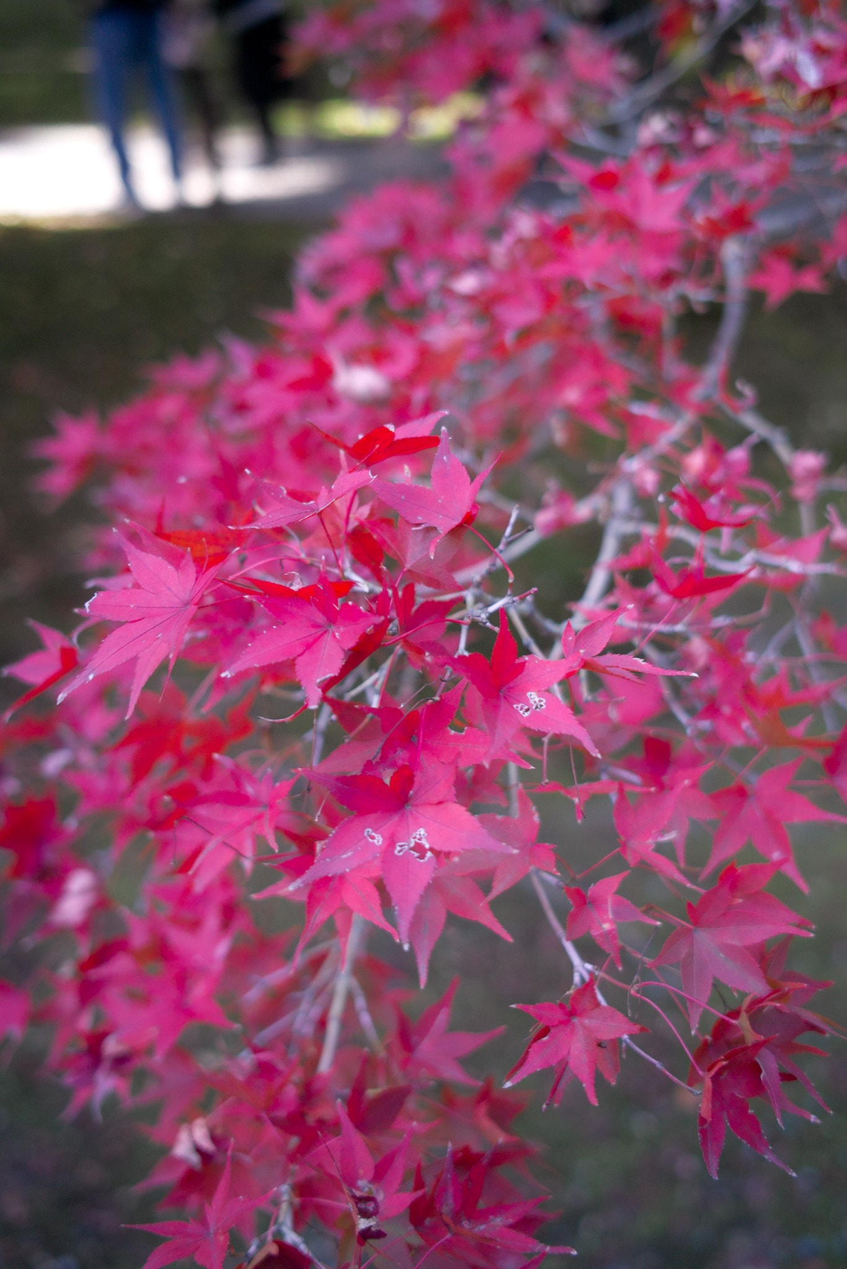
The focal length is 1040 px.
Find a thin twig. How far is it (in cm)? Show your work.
Pixel: (340, 996)
Endpoints: (323, 1074), (357, 913)
Span in pixels = sqrt((357 - 323)^2 + (1074 - 913)^2) = 165 px
Actual span: about 6.6 cm
Depth = focal length * actual span / span in pixels = 1040 * 6.6 / 165 = 41.6 cm
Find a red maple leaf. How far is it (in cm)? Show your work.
Pixel: (399, 831)
Endpoints: (292, 887), (475, 818)
Span in pixels = sqrt((475 - 292)^2 + (887 - 818)^2) = 196 px
Actual span: about 5.7 cm
Depth = focal length * actual span / span in pixels = 1040 * 5.7 / 196 = 30.2 cm
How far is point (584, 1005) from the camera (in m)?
0.327
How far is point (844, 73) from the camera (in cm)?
45.3
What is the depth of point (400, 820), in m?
0.308
